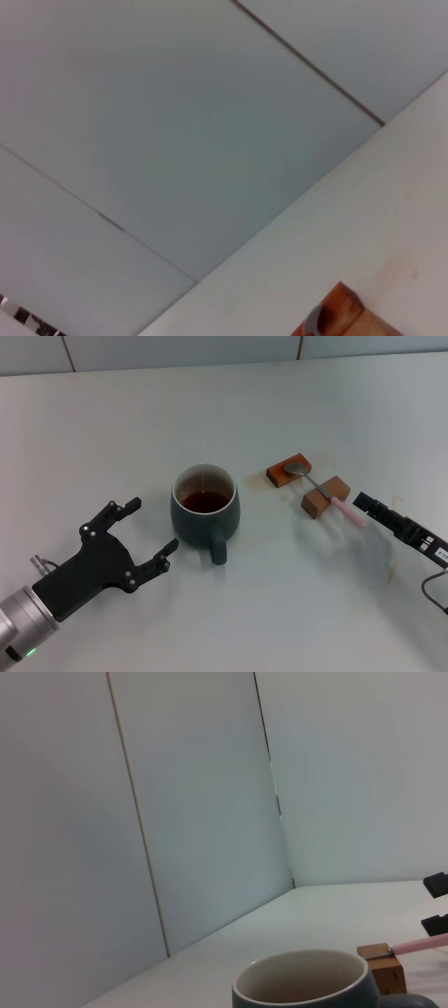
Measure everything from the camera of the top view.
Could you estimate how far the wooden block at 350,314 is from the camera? approximately 10.6 inches
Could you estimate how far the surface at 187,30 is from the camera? approximately 19.1 inches
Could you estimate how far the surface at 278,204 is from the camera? approximately 23.0 inches
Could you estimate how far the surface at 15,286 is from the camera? approximately 33.9 inches
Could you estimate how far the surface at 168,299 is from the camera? approximately 29.9 inches
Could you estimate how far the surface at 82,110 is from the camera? approximately 22.8 inches
